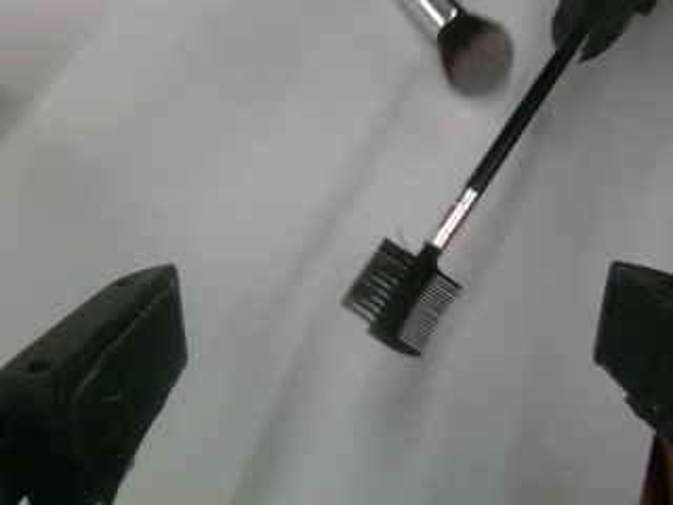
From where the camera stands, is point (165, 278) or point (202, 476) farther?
point (202, 476)

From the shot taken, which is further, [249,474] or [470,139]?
[470,139]

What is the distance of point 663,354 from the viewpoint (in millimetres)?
74

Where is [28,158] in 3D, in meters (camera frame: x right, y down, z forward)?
(-0.136, -0.041, 0.201)

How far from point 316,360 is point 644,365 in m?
0.12

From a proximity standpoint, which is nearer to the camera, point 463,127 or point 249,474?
point 249,474

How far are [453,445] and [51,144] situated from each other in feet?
0.70

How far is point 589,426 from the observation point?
0.587 feet

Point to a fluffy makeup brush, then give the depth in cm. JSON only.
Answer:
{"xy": [467, 41], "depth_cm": 21.4}

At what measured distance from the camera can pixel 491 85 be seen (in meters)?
0.23

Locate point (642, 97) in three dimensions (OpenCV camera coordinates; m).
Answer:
(0.165, -0.084, 0.241)

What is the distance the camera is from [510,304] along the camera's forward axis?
0.20 m

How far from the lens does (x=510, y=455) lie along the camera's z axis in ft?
0.57

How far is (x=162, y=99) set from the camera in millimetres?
217

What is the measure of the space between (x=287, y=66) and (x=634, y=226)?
0.609 feet

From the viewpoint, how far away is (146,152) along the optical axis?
20.7 centimetres

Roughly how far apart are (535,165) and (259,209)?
0.13m

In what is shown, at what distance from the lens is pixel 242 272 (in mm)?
191
